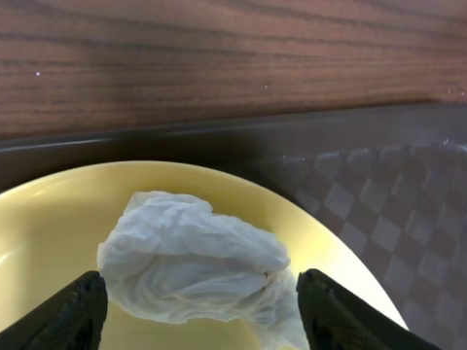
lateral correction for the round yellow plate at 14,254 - Left.
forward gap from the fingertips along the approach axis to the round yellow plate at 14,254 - 13 millimetres.
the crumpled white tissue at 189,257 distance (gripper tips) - 9 millimetres.
